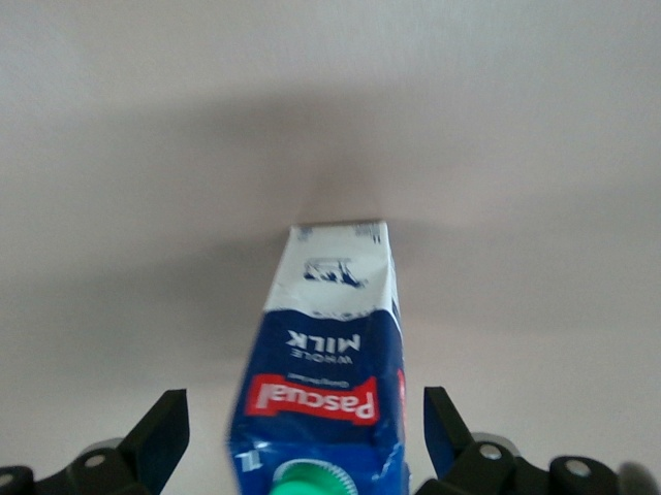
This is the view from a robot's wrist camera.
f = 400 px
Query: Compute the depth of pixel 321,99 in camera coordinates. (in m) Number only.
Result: 0.272
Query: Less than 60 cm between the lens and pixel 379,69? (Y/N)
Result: Y
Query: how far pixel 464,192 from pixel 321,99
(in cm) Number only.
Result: 12.3
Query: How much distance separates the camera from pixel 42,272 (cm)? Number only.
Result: 34.1
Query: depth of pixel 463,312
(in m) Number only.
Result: 0.340
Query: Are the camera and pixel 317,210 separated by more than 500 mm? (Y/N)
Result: N
